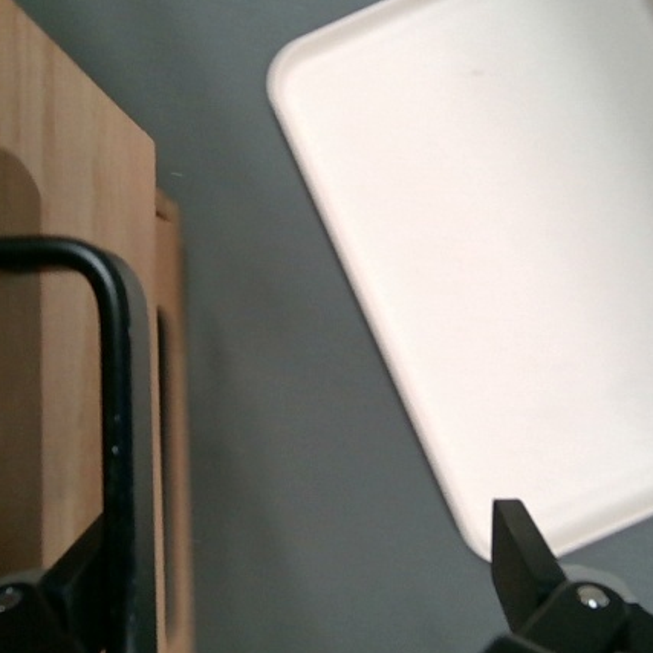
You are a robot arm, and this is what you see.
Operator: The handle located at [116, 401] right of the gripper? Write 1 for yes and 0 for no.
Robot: 0
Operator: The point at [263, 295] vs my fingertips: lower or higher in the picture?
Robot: higher
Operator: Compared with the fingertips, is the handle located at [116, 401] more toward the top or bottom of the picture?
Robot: top
